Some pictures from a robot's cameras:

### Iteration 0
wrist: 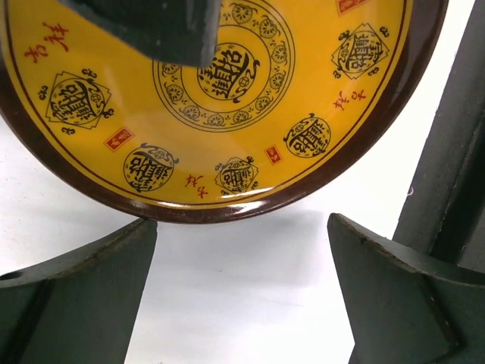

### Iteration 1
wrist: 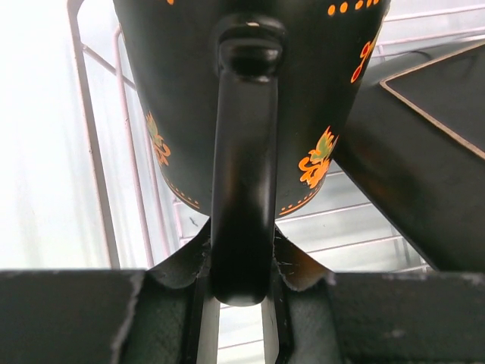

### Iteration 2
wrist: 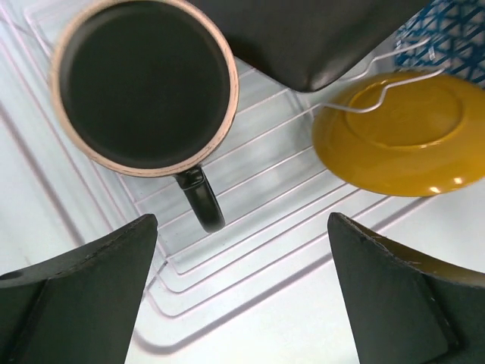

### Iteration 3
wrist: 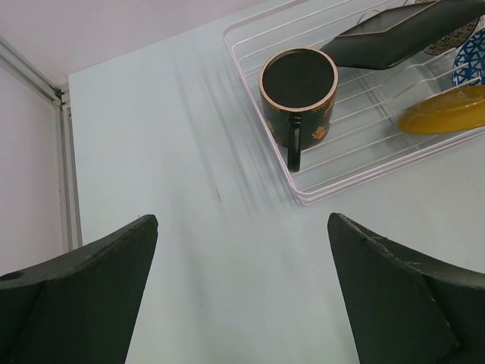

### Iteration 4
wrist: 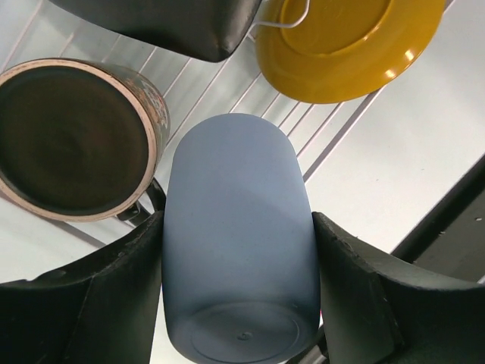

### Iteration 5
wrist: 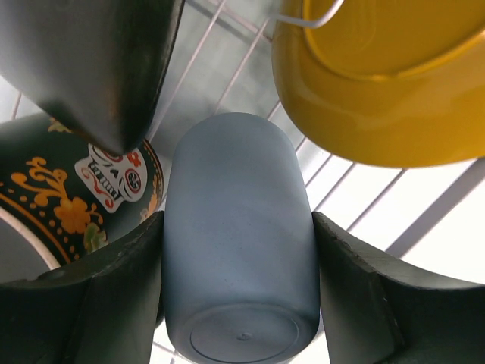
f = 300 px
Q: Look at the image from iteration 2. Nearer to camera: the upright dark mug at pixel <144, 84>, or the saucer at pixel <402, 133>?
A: The upright dark mug.
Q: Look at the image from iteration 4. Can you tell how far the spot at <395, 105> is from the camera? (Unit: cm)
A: Around 34.7 cm.
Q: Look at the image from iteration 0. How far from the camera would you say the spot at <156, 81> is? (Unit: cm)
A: Around 12.8 cm.
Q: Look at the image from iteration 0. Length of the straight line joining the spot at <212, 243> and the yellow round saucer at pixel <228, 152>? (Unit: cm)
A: Around 6.1 cm.
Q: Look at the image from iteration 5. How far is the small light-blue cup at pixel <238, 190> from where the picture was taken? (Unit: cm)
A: Around 11.7 cm.
